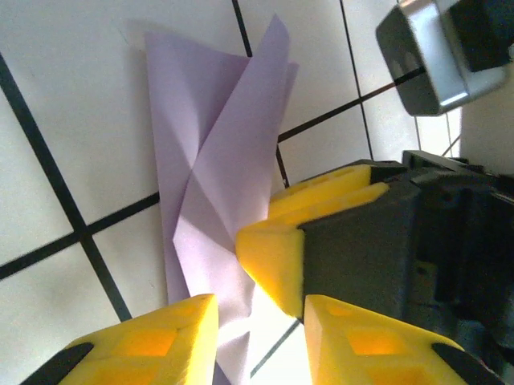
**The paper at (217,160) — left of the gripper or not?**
yes

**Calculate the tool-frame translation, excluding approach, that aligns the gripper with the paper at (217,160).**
left 18 mm; up 25 mm

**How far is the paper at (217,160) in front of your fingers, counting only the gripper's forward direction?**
60 mm

